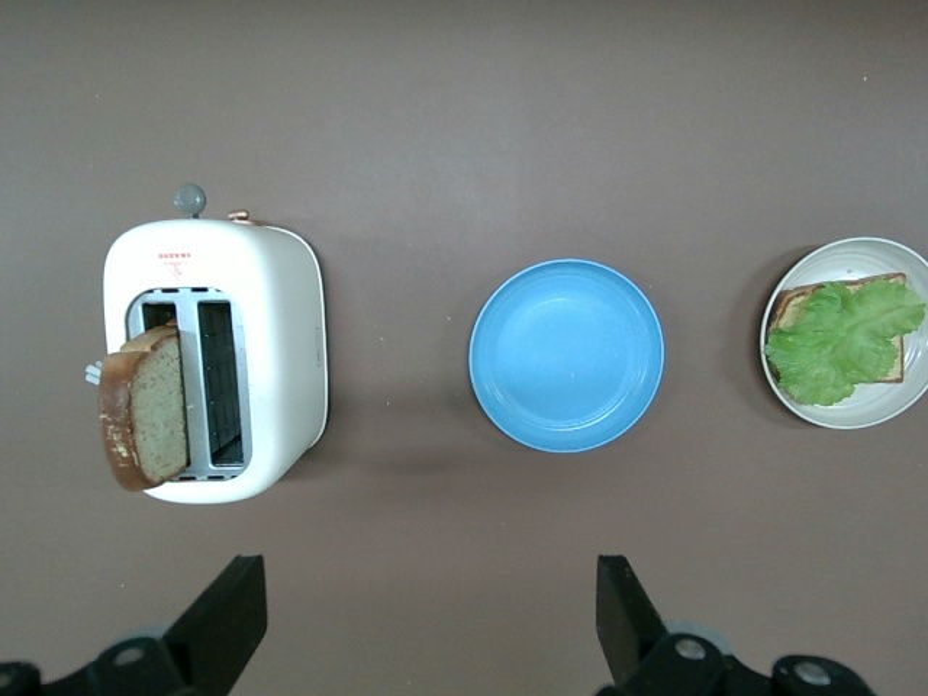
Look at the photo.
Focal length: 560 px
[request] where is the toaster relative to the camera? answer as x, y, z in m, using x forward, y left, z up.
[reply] (0.416, 0.172, 0.054)
